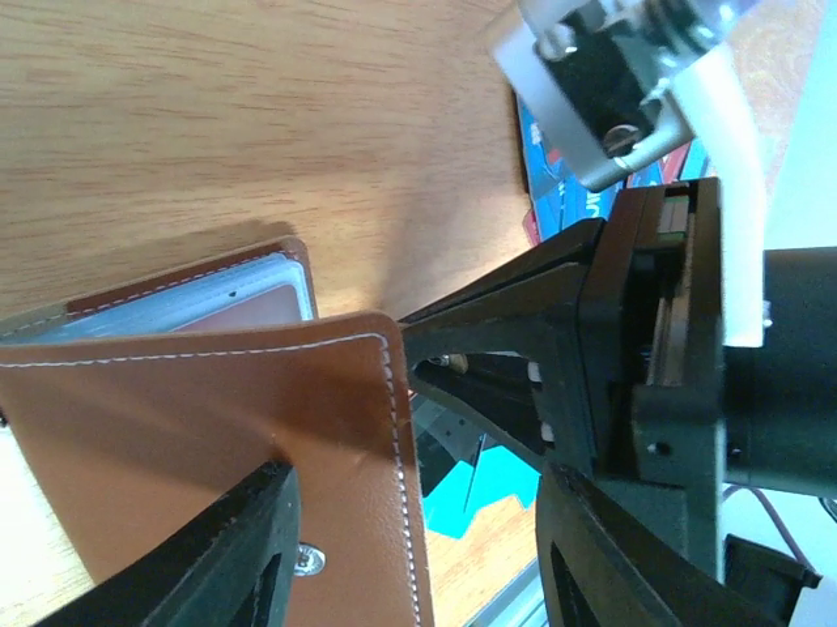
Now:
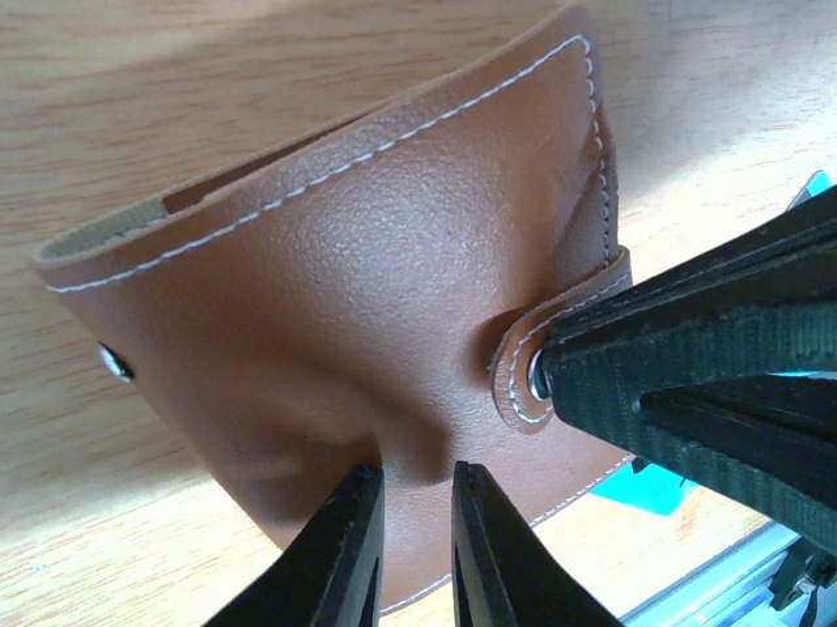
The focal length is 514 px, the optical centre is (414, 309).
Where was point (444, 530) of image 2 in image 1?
hidden
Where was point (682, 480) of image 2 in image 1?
[464, 505]
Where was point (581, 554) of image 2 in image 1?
hidden
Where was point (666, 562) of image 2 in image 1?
[469, 587]
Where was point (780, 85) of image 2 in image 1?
[465, 224]
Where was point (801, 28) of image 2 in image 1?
[468, 194]
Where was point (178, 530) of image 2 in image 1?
[45, 557]
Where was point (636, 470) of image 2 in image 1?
[424, 496]
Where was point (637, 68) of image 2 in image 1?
[373, 215]
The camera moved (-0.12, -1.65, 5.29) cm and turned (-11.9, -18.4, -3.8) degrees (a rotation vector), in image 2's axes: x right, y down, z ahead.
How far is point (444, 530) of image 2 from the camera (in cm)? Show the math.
Match in image 1: hidden, so can't triangulate
Estimated depth: about 10.9 cm
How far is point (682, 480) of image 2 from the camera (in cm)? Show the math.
Match in image 1: (464, 505)
Lens distortion: small
With the camera's turn undone = (464, 505) rotated by (11.9, 18.4, 3.8) degrees = (624, 409)
Disparity in y = 409 - 480 = -71 px
Pixels from centre = 409 - 309 = 100 px
Depth = (focal length * move down - pixels from centre * move ahead) / disparity = (514 * (-1.65) - 100 * 5.29) / (-71) = (-848.1 - 529) / (-71) = -1377.1 / (-71) = 19.4 cm
